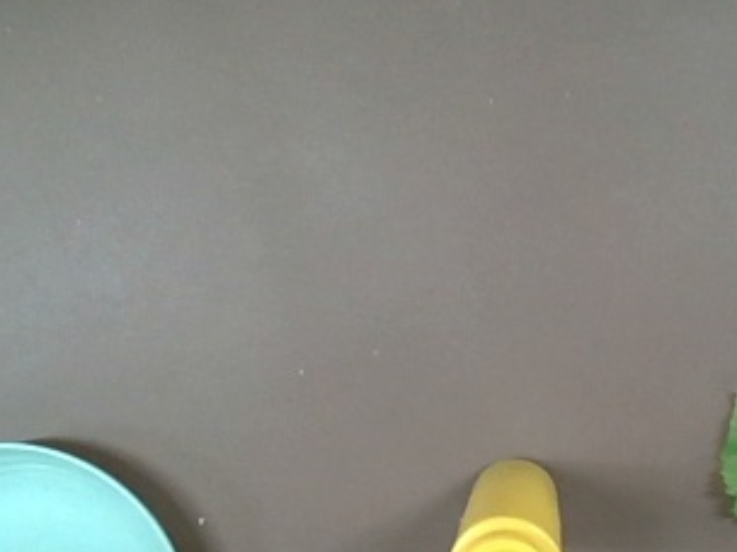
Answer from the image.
Measured in 3D, the distance from pixel (694, 272) to pixel (728, 173) is 5 centimeters.
Straight-line distance, pixel (304, 483) to pixel (706, 265): 25 centimeters.
In this image, the depth of pixel (64, 352) is roughly 55 centimeters.
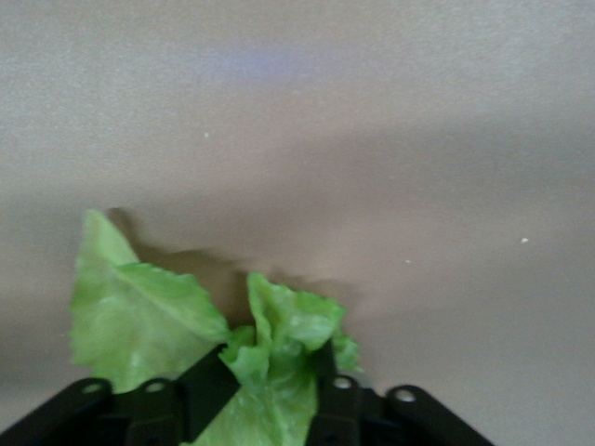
Measured in 3D, the distance from pixel (101, 90) to pixel (55, 382) is 13 centimeters.
Straight-line distance, pixel (577, 379) to pixel (22, 144): 25 centimeters.
In this image, the depth of pixel (55, 382) is roughly 17 centimeters.
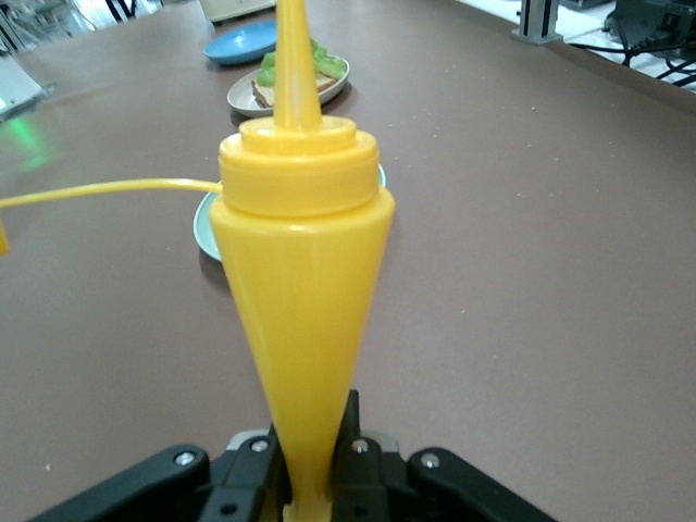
Measured in 3D, the distance from pixel (143, 39) to pixel (661, 250) is 137 centimeters.
Straight-line distance, pixel (171, 75) to pixel (299, 56): 97 centimeters.
In this image, the depth of pixel (143, 39) is roughly 120 centimeters.
